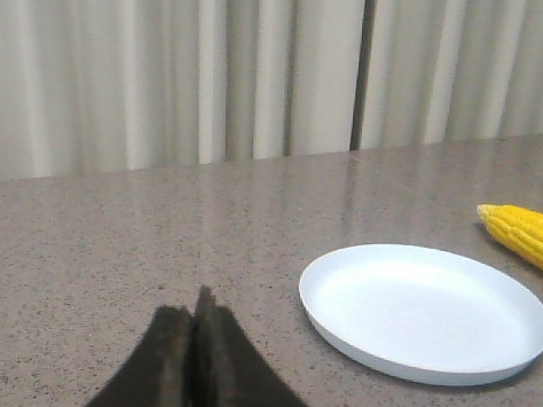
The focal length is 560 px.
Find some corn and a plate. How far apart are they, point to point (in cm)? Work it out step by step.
Corn: pixel (527, 232), depth ≈ 52.1 cm
Plate: pixel (427, 315), depth ≈ 45.2 cm
Gap across the image ≈ 13.6 cm
Depth gap = 52.1 - 45.2 = 6.9 cm
Straight-line distance = √(gap across the image² + depth gap²) = √(13.6² + 6.9²) = 15.3 cm
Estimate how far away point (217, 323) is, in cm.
11.1
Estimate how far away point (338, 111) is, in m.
0.854
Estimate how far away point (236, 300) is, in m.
0.477
